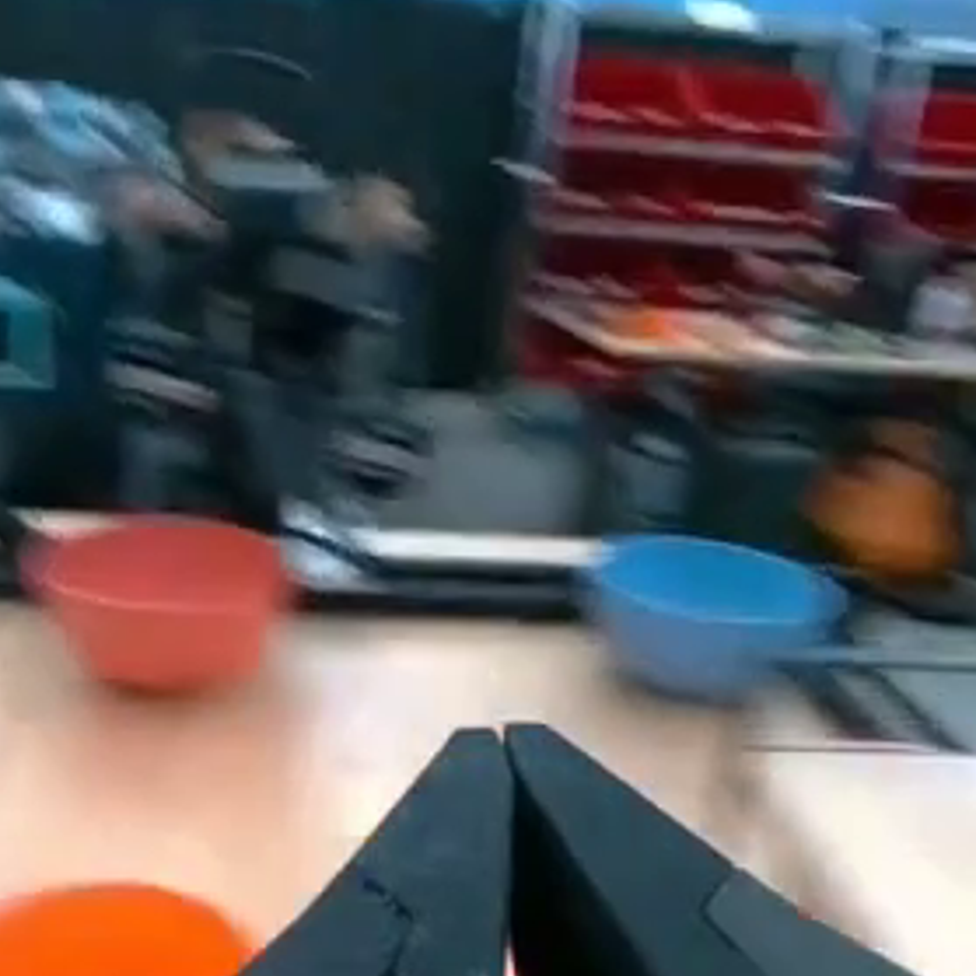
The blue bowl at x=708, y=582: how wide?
13.8 cm wide.

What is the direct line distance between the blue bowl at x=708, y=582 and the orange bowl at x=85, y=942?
Looks like 49.8 cm.

